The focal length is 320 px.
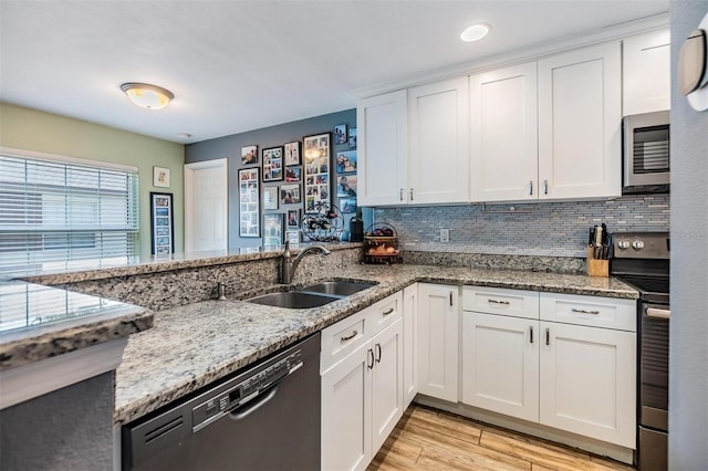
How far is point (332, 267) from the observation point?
2.26 m

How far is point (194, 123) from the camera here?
138 inches

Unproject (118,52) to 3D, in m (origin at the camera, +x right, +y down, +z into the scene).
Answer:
(-1.54, -1.20, 2.07)

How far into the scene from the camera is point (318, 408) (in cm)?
111

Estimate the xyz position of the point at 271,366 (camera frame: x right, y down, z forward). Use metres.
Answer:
(-0.23, 0.36, 0.87)

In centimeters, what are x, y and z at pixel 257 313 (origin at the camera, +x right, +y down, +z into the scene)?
(-36, 29, 118)

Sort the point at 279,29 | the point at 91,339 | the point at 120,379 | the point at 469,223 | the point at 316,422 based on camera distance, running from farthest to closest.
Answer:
1. the point at 469,223
2. the point at 279,29
3. the point at 316,422
4. the point at 120,379
5. the point at 91,339

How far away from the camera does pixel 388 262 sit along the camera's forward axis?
102 inches

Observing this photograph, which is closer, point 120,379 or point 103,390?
point 103,390

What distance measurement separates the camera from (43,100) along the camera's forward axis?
2818 millimetres

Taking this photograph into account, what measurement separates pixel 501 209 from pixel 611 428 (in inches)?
56.8

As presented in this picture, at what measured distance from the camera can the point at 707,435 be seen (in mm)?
401

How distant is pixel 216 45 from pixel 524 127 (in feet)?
6.76

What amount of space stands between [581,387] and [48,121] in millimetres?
4903

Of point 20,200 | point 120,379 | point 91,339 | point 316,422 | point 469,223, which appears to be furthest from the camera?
point 20,200

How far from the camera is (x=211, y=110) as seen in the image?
3.13 m

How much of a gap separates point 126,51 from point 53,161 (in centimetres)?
199

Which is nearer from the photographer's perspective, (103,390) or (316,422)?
(103,390)

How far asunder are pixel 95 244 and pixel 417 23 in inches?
155

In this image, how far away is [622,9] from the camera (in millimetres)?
1659

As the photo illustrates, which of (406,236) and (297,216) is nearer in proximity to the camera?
(406,236)

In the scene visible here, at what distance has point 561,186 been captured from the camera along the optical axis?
197cm

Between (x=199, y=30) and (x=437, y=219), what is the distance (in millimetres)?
2095
